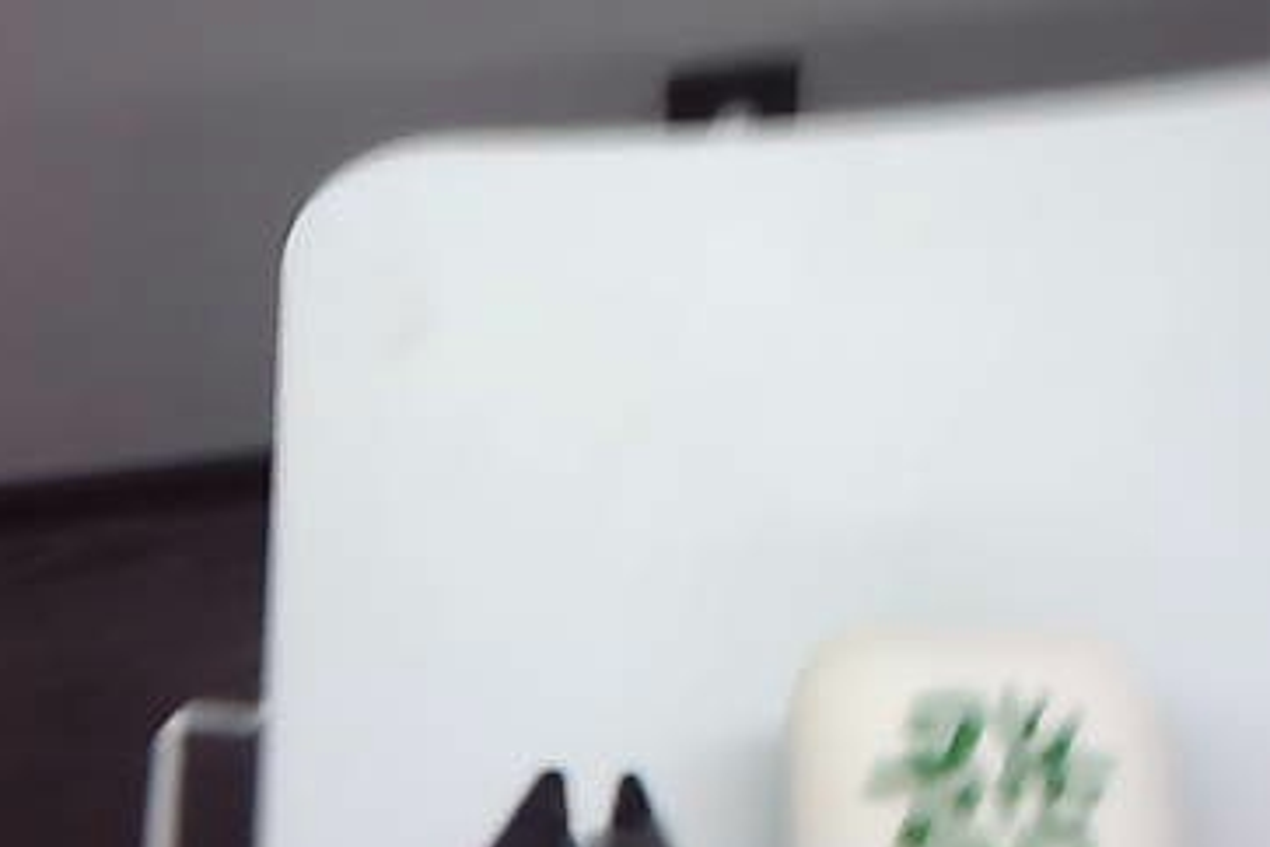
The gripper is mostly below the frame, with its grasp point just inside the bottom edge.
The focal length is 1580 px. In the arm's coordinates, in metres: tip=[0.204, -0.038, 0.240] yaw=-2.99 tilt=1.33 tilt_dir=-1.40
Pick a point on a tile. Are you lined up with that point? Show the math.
Tile: at (995, 841)
Spot straight below the gripper: below the picture
Offset right in the picture ≈ 0.050 m
Offset up in the picture ≈ 0.111 m
Picture right, in the arm's axes = (cos(yaw), sin(yaw)) = (cos(-2.99), sin(-2.99)) = (-0.989, -0.151)
Picture up, in the arm's axes = (-sin(yaw), cos(yaw)) = (0.151, -0.989)
Move = offset right × picture right + offset up × picture up = 0.050 × (-0.989, -0.151) + 0.111 × (0.151, -0.989) = (-0.033, -0.117) m
Goal = tip + move = (0.204, -0.038) + (-0.033, -0.117) = (0.171, -0.155) m
Distance to move = √((-0.033)² + (-0.117)²) = 0.122 m
Lined up (within 0.02 m)? 0.122 ≥ 0.02, so no
